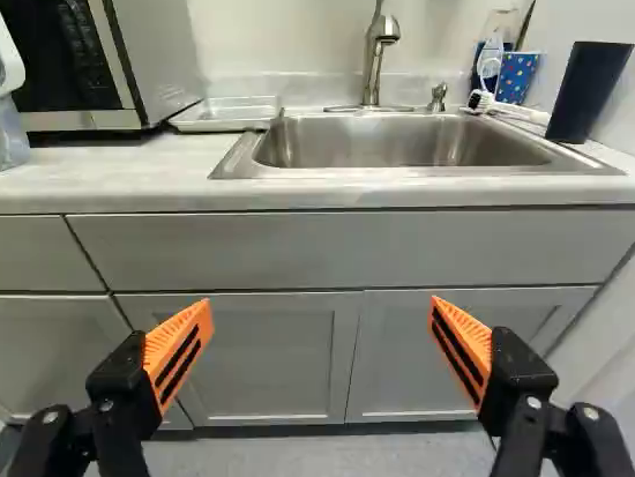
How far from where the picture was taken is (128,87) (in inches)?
18.89

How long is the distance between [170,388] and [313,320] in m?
0.42

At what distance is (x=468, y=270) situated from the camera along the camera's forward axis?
472 mm

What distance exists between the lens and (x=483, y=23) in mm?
777

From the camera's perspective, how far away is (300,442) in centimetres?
78.7

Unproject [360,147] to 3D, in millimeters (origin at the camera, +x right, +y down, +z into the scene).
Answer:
(125, -262, 801)

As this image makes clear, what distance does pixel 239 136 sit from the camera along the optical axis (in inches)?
23.06

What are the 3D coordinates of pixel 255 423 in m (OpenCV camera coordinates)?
(-0.178, 0.533, 0.780)

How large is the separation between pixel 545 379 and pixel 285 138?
74.9 cm

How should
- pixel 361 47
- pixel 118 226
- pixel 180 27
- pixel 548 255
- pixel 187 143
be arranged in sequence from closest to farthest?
1. pixel 118 226
2. pixel 548 255
3. pixel 187 143
4. pixel 180 27
5. pixel 361 47

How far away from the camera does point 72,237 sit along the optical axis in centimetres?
41.3

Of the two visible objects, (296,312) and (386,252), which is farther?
(296,312)

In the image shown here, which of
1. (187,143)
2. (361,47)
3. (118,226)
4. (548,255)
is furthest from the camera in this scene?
(361,47)

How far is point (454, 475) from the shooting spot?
727 mm

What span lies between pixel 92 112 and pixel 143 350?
22.49 inches

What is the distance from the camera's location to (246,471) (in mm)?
732

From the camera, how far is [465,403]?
30.38 inches

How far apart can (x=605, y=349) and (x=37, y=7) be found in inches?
46.81

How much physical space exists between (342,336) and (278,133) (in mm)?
498

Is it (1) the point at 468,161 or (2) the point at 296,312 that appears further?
(1) the point at 468,161

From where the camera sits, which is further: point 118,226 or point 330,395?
point 330,395

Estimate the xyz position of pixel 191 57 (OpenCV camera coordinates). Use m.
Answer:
(-0.339, -0.485, 0.742)

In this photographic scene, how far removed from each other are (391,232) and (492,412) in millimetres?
321
